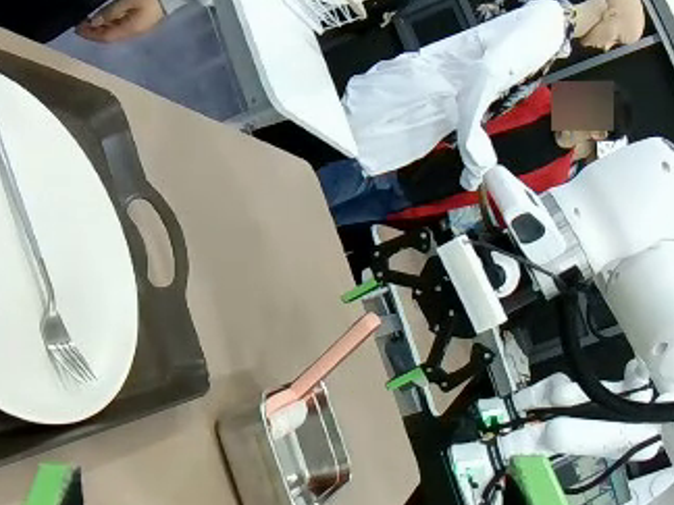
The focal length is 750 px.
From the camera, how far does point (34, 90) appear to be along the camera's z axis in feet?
1.842

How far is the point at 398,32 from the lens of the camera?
4.649 m

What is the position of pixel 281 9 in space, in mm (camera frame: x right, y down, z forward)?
(-119, -550, 1645)

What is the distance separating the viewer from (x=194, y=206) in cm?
79.6

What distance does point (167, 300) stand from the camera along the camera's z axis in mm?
643

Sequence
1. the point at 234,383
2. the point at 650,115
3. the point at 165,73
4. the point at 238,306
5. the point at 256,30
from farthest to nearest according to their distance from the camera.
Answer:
the point at 650,115
the point at 165,73
the point at 256,30
the point at 238,306
the point at 234,383

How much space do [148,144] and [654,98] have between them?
403.0 centimetres

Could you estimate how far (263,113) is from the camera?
138.9 cm

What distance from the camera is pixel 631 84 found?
4.160 meters

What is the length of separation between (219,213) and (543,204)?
38.2 centimetres

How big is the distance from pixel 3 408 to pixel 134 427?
0.532ft

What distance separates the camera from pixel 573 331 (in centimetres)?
67.1

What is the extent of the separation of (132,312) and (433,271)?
26.1 cm

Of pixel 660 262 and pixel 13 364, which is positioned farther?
pixel 660 262

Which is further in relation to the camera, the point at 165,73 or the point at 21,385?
the point at 165,73

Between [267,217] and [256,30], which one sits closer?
[267,217]

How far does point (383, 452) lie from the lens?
43.71 inches

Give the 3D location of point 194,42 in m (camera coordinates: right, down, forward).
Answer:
(-0.634, -0.953, 3.288)

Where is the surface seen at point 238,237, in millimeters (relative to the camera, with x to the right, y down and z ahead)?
(-116, -17, 882)

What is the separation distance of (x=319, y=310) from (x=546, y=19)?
115.0 cm

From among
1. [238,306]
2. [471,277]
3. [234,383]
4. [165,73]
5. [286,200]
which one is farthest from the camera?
[165,73]

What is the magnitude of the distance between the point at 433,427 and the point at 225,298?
4.698ft

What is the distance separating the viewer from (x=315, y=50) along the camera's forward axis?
5.866 ft
